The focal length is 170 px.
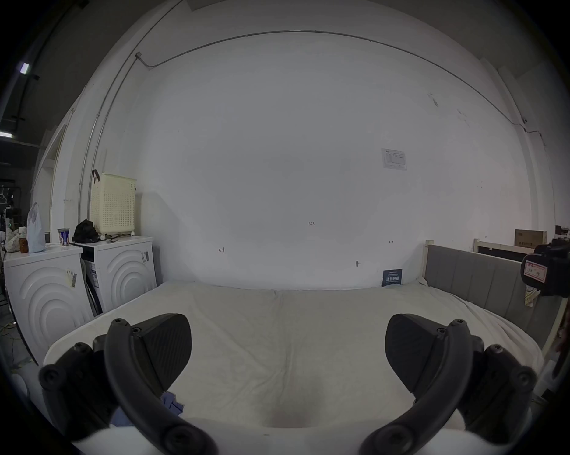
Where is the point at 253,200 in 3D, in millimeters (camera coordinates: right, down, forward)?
(-219, -191, 1187)

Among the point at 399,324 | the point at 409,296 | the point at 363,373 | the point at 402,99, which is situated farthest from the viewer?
the point at 402,99

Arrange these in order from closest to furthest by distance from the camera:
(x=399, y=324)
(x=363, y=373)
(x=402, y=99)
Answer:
1. (x=399, y=324)
2. (x=363, y=373)
3. (x=402, y=99)

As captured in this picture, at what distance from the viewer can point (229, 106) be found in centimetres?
117.2

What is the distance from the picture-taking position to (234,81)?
3.799 feet

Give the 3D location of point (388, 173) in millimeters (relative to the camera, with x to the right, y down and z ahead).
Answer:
(781, -414, 1126)

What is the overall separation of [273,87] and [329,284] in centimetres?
163.1

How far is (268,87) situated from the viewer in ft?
3.766

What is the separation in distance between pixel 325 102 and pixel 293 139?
1.459 ft

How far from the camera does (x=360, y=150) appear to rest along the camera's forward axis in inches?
44.62

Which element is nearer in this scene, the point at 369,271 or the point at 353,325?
the point at 353,325

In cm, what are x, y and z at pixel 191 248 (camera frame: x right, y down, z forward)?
(-73.4, 16.0, 122.5)

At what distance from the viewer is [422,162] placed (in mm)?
1101

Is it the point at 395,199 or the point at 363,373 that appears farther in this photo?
the point at 395,199

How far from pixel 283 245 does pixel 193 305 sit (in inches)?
27.11

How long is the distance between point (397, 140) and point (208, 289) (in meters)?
1.819

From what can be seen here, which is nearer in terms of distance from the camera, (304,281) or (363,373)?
(363,373)

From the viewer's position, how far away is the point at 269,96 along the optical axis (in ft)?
3.779

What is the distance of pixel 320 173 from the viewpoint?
1156 mm

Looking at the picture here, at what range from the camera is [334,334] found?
1.991 feet

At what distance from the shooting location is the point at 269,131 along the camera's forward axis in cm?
116.6

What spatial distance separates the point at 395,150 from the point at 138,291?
2.235 m

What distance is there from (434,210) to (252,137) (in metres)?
1.602
